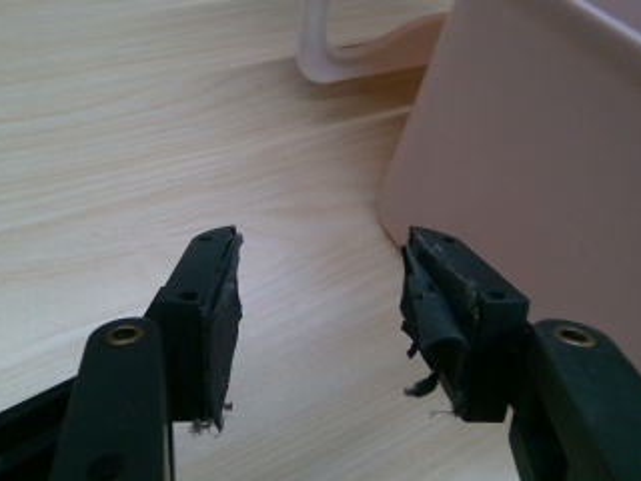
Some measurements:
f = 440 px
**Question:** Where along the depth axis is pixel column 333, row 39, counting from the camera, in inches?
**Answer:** approximately 12.9 in

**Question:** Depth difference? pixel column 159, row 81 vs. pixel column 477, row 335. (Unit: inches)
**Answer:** approximately 7.5 in

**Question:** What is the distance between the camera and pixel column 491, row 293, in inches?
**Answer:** approximately 3.1 in

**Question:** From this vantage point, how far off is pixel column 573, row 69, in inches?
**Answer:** approximately 4.6 in

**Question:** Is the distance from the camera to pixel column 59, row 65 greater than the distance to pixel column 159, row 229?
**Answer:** yes

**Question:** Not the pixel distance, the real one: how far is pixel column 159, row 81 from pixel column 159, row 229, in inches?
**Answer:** approximately 4.7 in

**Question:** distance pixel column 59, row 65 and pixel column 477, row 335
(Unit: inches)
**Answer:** approximately 11.6 in

